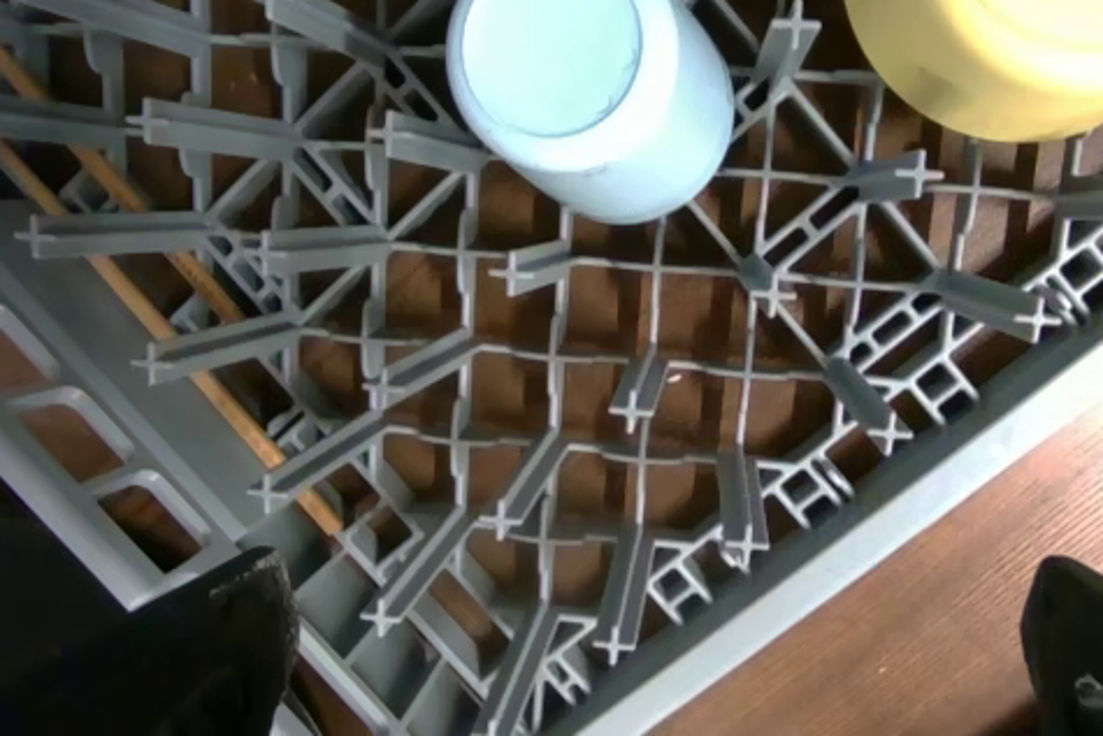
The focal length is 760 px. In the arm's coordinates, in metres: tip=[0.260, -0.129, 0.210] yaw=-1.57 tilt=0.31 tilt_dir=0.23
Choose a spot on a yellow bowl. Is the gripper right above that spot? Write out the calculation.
Yellow bowl: at (1034, 5)
Going straight down, the gripper lands at: (689, 338)
Error right in the picture ≈ 0.088 m
Error up in the picture ≈ 0.102 m
Picture right, in the arm's axes = (cos(yaw), sin(yaw)) = (cos(-1.57), sin(-1.57)) = (0.001, -1.000)
Picture up, in the arm's axes = (-sin(yaw), cos(yaw)) = (1.000, 0.001)
Move = error right · picture right + error up · picture up = 0.088 · (0.001, -1.000) + 0.102 · (1.000, 0.001) = (0.102, -0.088) m
New position = tip + move = (0.260, -0.129) + (0.102, -0.088) = (0.362, -0.217) m
Length of the move = √(0.102² + (-0.088)²) = 0.135 m
Lined up (within 0.02 m)? 0.135 ≥ 0.02, so no
